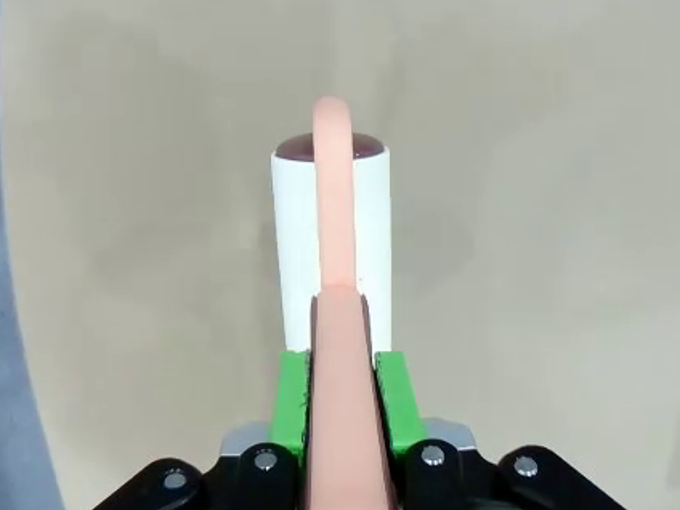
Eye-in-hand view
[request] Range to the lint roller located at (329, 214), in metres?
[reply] About 0.167 meters
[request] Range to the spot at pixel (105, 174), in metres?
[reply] About 0.271 meters
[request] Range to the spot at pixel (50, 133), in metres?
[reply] About 0.259 meters
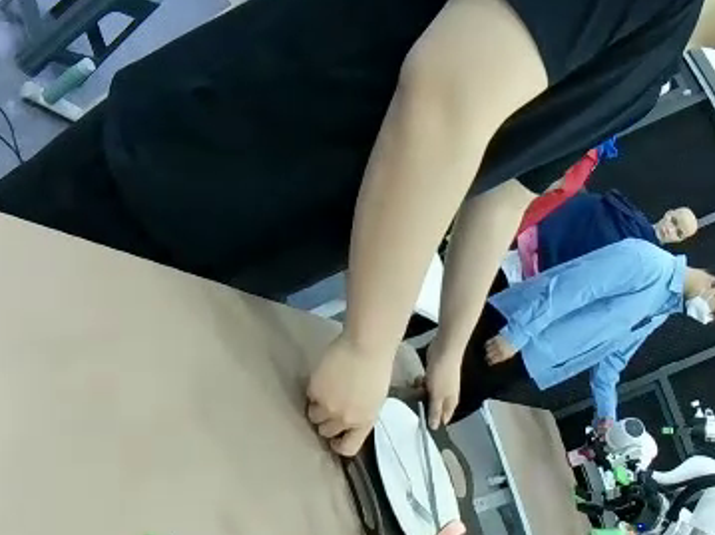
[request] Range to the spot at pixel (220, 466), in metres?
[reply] About 0.617 meters
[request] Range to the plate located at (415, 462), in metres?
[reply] About 0.990 meters
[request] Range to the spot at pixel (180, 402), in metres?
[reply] About 0.606 meters
